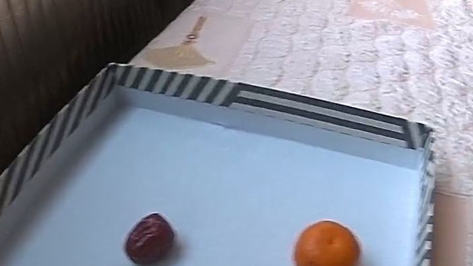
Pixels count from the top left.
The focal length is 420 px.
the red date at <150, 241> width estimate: 2.6 cm.
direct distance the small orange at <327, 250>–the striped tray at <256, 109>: 11.6 cm.
